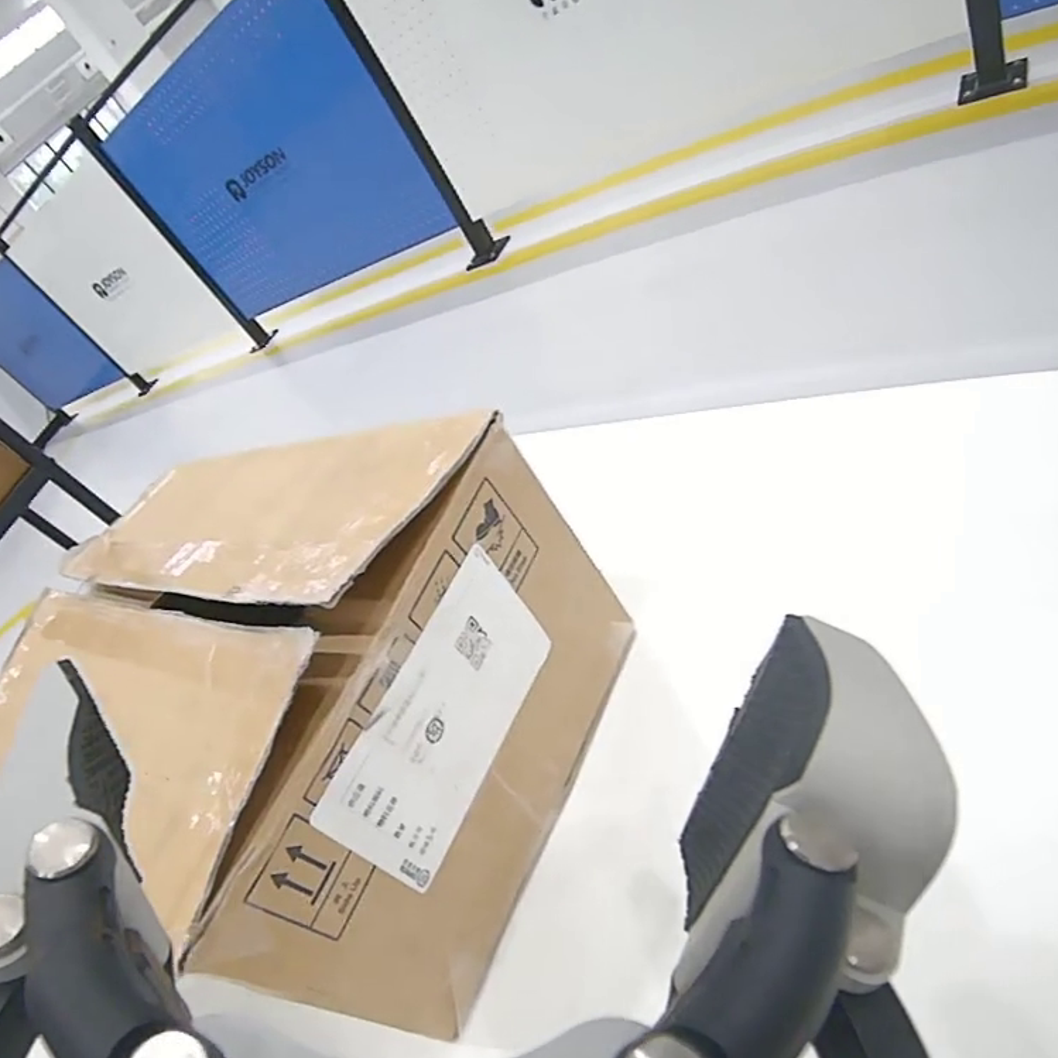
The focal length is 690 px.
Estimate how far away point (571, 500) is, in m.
0.489
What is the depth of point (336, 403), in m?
2.406
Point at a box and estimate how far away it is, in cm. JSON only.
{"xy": [349, 661], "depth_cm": 25.1}
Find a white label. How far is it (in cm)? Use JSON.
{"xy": [400, 795], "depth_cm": 26.5}
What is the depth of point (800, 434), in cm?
40.7
